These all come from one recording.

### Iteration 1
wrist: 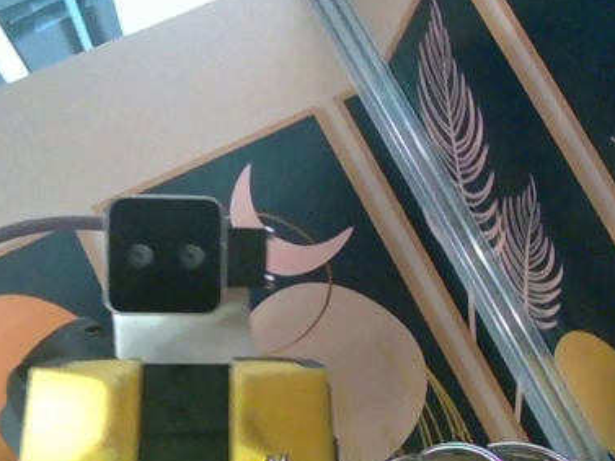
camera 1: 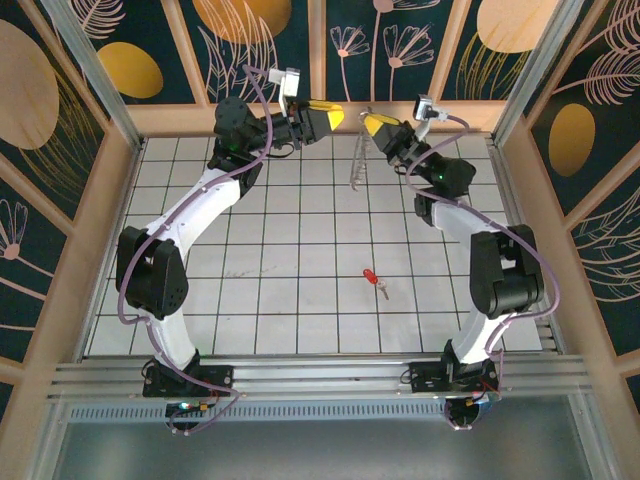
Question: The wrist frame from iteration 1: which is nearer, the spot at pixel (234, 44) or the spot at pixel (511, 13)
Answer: I'd say the spot at pixel (511, 13).


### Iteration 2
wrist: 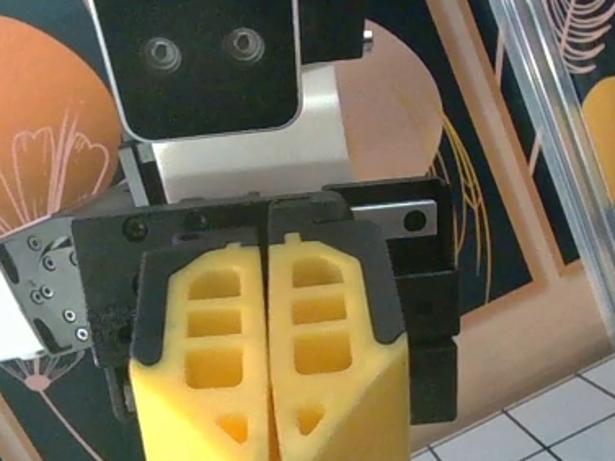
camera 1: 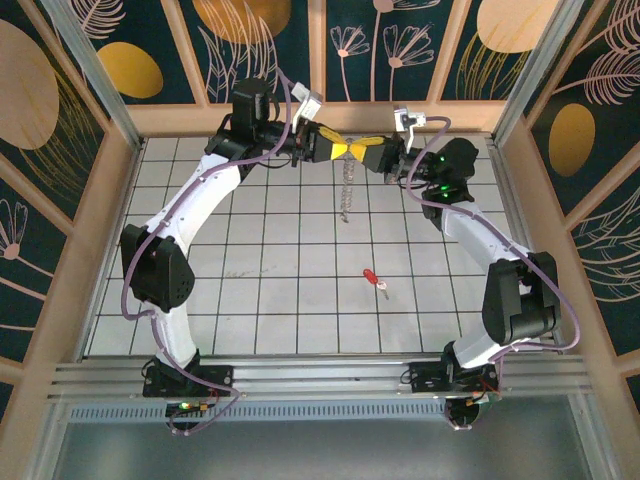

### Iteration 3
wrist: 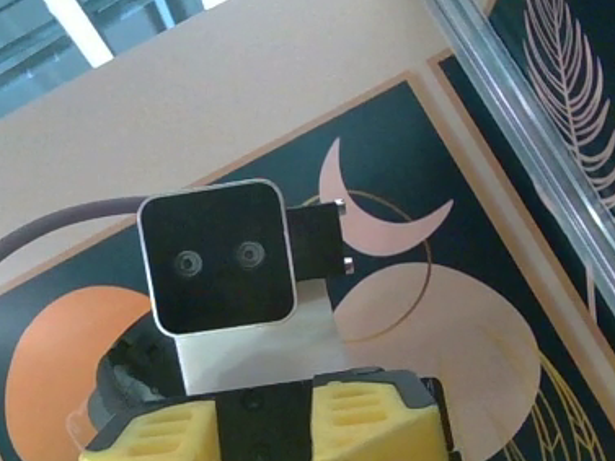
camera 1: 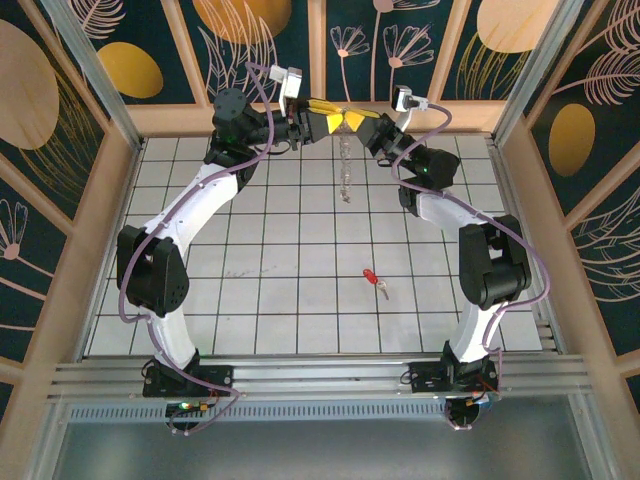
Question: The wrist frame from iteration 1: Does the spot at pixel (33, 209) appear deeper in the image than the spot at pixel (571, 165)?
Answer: Yes.

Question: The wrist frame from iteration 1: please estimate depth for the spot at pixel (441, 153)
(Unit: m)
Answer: About 0.849 m from the camera.

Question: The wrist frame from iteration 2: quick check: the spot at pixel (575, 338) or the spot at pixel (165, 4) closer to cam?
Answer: The spot at pixel (165, 4) sits closer.

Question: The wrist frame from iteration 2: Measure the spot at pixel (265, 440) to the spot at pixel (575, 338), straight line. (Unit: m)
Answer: That's roughly 0.841 m.

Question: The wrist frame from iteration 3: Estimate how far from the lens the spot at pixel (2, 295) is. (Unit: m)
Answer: About 0.774 m from the camera.

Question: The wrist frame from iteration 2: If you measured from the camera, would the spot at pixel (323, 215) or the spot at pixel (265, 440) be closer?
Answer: The spot at pixel (265, 440) is the nearer one.

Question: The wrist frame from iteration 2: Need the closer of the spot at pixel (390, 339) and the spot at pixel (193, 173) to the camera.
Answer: That would be the spot at pixel (390, 339).

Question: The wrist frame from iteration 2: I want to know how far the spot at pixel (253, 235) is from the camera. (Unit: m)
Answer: Close to 0.156 m.

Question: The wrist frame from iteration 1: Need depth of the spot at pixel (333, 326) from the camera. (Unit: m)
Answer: Around 0.822 m.

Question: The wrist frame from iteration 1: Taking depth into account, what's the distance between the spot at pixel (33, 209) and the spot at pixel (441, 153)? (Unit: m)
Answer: The distance is about 0.523 m.

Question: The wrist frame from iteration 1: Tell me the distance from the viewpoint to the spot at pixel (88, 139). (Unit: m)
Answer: Roughly 0.832 m.

